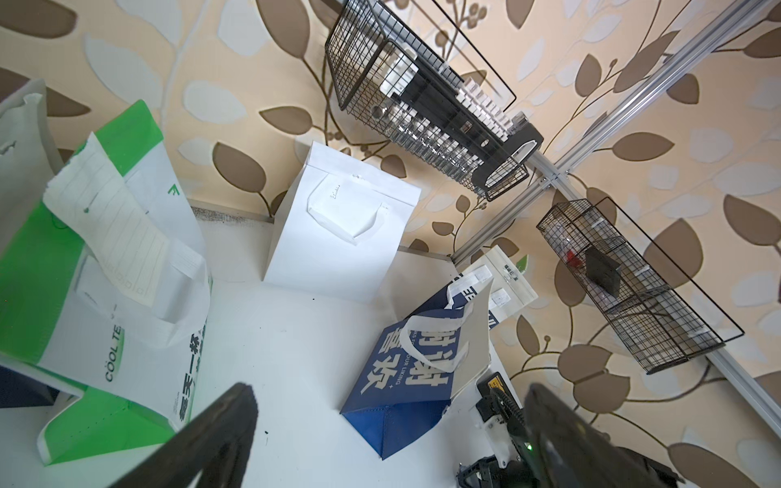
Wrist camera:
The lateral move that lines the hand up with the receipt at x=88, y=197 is 207mm left.
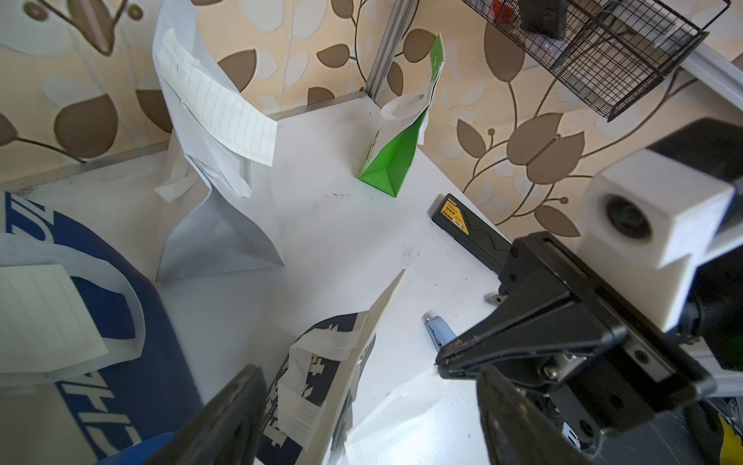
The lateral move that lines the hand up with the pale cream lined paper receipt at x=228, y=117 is 165mm left.
